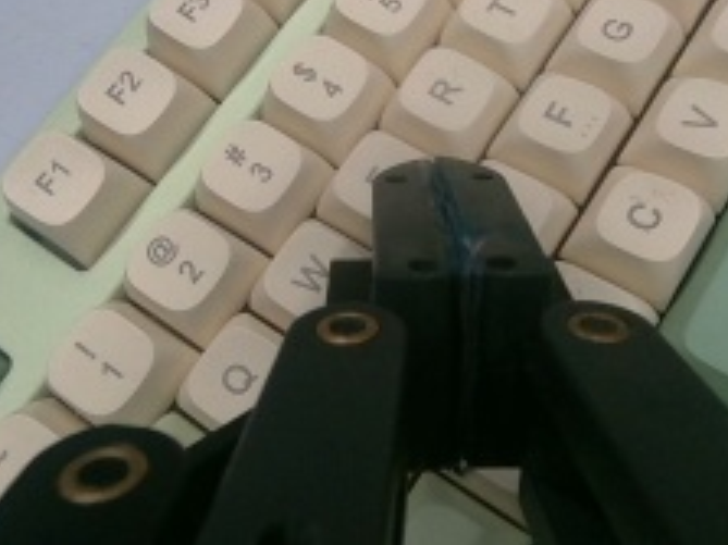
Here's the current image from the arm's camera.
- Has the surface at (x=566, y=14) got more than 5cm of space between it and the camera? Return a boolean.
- true
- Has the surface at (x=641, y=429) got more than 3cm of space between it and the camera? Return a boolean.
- true
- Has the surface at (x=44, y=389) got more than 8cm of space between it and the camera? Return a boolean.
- true
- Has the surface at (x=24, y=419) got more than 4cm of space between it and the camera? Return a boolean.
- true
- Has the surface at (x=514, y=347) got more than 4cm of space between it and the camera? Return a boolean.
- true
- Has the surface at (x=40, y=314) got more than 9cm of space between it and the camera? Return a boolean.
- true
